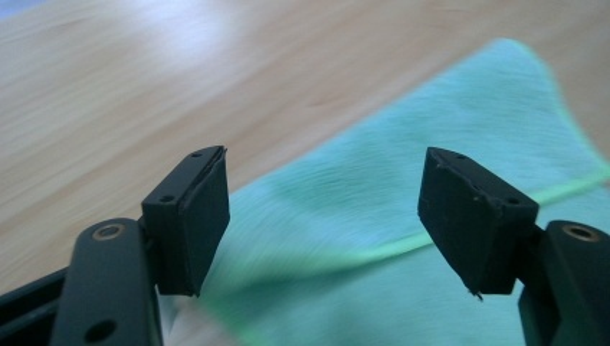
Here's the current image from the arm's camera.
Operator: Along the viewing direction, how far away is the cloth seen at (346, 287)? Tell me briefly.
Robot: Maybe 15.5 cm.
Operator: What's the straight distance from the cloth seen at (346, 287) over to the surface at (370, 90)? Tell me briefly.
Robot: ~12.7 cm
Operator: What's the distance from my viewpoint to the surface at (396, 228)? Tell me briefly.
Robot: Its depth is about 16.9 cm.
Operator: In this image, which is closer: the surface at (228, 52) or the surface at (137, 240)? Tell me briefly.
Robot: The surface at (137, 240) is closer.
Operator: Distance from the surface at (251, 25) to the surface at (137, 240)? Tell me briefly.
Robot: Close to 20.9 cm.
